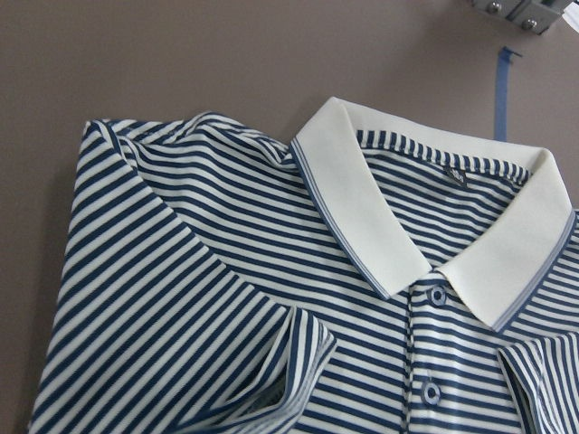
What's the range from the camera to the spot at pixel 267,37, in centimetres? Approximately 26.4 cm.
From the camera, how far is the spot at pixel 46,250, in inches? Approximately 7.6 in.
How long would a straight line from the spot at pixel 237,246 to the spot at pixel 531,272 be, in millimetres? Approximately 174 mm.
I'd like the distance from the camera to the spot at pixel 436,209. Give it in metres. Approximately 0.258 m.
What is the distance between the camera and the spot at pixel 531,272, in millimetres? Approximately 249 mm.
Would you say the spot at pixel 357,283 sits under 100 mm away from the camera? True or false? False.
